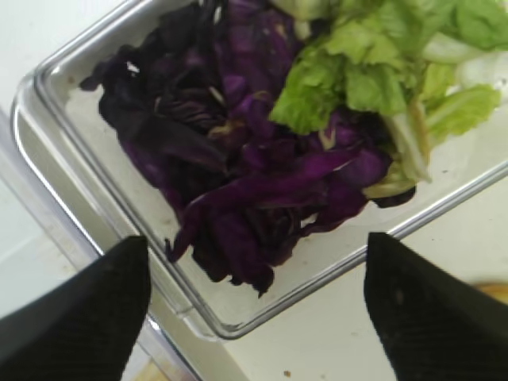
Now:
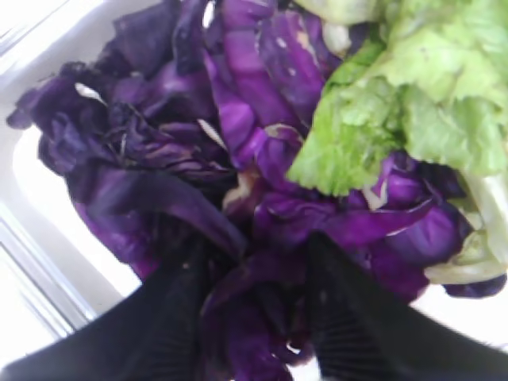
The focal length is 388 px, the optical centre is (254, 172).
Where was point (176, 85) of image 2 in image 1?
[195, 61]
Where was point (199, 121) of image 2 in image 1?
[209, 88]
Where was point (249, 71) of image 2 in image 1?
[244, 52]
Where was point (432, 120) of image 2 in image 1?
[361, 82]
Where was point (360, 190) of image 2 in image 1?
[317, 134]
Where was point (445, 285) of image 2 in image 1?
[376, 199]
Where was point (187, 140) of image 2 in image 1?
[201, 99]
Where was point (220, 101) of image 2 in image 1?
[224, 74]
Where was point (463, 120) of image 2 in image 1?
[379, 80]
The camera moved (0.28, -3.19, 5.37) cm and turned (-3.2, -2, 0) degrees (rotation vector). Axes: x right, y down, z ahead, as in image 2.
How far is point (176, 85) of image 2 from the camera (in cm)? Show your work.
Same point in image 1: (195, 61)
Lens distortion: small
Without the rotation = (195, 61) rotated by (3.2, 2, 0) degrees = (208, 38)
Shift in y = 38 - 85 = -47 px
Pixels from centre = 38 - 172 = -134 px
Depth = (focal length · move down - pixels from centre · move ahead) / shift = (388 · (-3.19) - (-134) · 5.37) / (-47) = (-1237.72 - (-719.58)) / (-47) = -518.14 / (-47) = 11.0 cm
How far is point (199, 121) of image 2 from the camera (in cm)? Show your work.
Same point in image 1: (209, 88)
Lens distortion: small
Without the rotation = (209, 88) rotated by (3.2, 2, 0) degrees = (222, 65)
Shift in y = 65 - 121 = -56 px
Pixels from centre = 65 - 172 = -107 px
Depth = (focal length · move down - pixels from centre · move ahead) / shift = (388 · (-3.19) - (-107) · 5.37) / (-56) = (-1237.72 - (-574.59)) / (-56) = -663.13 / (-56) = 11.8 cm
